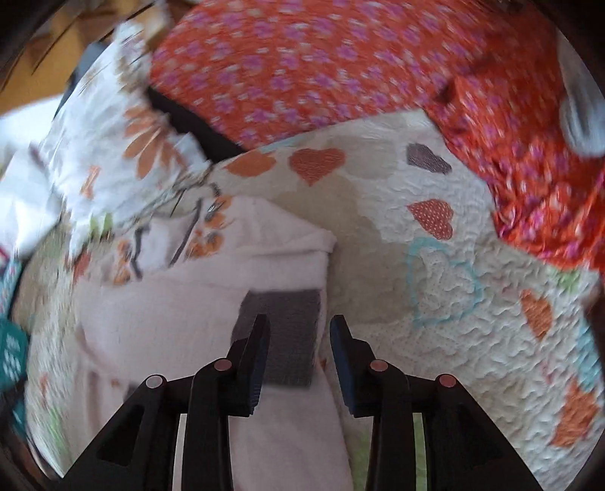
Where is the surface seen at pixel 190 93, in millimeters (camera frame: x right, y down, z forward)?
(-204, -318, 321)

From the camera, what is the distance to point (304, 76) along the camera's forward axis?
1.032ft

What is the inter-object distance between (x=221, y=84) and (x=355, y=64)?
0.242 metres

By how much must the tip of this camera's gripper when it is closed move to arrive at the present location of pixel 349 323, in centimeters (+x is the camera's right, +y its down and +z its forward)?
(4.8, 2.4, 8.8)

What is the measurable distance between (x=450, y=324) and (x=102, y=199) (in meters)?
0.640

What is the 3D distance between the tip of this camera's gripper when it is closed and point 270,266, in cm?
11.5

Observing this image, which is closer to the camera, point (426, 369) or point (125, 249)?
point (426, 369)

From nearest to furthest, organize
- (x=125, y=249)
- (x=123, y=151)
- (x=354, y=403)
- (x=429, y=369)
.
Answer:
(x=354, y=403), (x=429, y=369), (x=123, y=151), (x=125, y=249)

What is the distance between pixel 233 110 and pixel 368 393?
471 mm

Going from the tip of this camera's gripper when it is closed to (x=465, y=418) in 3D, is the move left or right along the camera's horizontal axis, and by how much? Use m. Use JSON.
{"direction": "right", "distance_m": 0.053}

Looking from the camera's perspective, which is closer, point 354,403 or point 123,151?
point 354,403

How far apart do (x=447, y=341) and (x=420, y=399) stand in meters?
0.159

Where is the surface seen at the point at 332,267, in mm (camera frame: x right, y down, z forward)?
(37, 8, 255)

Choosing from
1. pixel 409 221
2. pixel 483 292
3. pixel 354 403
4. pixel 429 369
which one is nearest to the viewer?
pixel 354 403

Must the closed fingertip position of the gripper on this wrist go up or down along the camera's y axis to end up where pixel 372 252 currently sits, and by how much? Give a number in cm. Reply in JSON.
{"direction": "up", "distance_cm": 4.6}

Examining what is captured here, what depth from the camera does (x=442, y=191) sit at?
27.6 cm

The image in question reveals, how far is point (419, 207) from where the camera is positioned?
0.270m

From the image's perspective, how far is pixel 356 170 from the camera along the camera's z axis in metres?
0.330

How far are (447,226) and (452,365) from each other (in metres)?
0.168

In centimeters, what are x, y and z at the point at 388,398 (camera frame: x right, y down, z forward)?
(2.8, 4.3, 6.0)

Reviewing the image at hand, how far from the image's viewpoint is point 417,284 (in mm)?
222

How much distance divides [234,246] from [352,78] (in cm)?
35.5

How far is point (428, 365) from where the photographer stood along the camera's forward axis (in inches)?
6.95

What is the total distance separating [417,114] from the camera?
35.9cm

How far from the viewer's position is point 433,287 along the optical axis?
21.5 cm

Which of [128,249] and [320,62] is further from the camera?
[128,249]

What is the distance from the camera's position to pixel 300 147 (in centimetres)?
39.5
